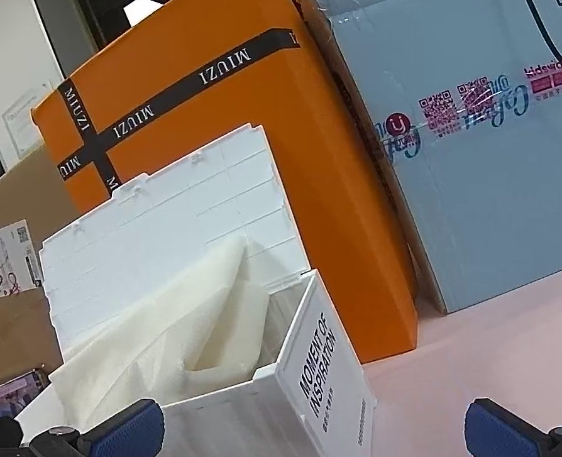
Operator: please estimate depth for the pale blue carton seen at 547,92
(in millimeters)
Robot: 293
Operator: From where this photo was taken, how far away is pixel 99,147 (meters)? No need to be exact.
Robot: 0.33
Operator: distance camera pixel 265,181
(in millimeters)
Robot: 281
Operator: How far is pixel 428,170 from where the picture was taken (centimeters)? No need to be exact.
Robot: 32
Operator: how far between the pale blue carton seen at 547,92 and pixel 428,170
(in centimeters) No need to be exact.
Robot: 11
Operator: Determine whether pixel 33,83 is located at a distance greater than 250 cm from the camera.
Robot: no
